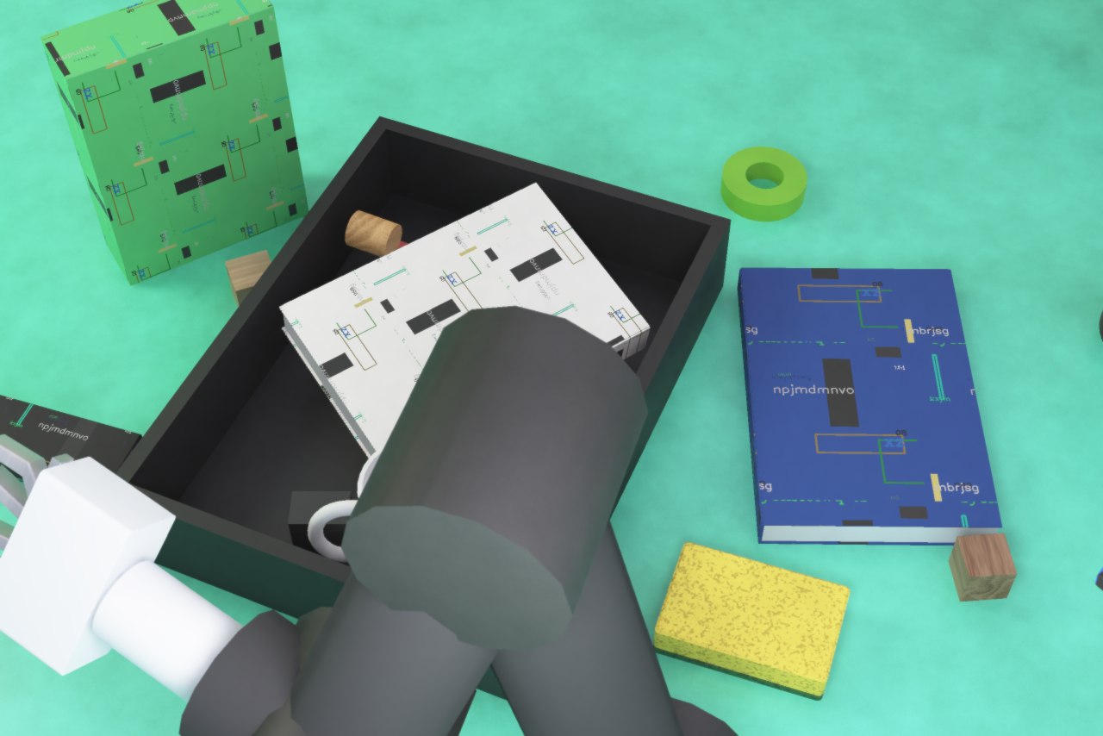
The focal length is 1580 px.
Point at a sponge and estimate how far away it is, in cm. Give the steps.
Location: (751, 620)
Edges: (666, 596), (836, 645)
Size in pixels = sqrt((836 - 666)^2 + (645 - 596)^2) = 177 px
Physical size ≈ 11.4 cm
Distance from the camera = focal length * physical size / size in pixels = 1580 * 11.4 / 177 = 101.8 cm
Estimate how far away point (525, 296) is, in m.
1.157
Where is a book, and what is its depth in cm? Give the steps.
Location: (862, 408)
Edges: (748, 414), (976, 395)
Size in pixels = sqrt((976 - 748)^2 + (414 - 395)^2) = 229 px
Physical size ≈ 16.9 cm
Distance from the camera = focal length * physical size / size in pixels = 1580 * 16.9 / 229 = 116.6 cm
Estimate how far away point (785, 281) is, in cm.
122.7
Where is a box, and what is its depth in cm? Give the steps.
Location: (180, 127)
Edges: (80, 161), (288, 95)
Size in pixels = sqrt((288 - 80)^2 + (161 - 95)^2) = 218 px
Physical size ≈ 16.2 cm
Distance from the camera = focal length * physical size / size in pixels = 1580 * 16.2 / 218 = 117.4 cm
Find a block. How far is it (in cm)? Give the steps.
Location: (982, 567)
Edges: (979, 534), (984, 599)
Size in pixels = sqrt((984 - 979)^2 + (599 - 534)^2) = 65 px
Physical size ≈ 4.4 cm
Distance from the camera = focal length * physical size / size in pixels = 1580 * 4.4 / 65 = 107.0 cm
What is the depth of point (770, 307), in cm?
121.0
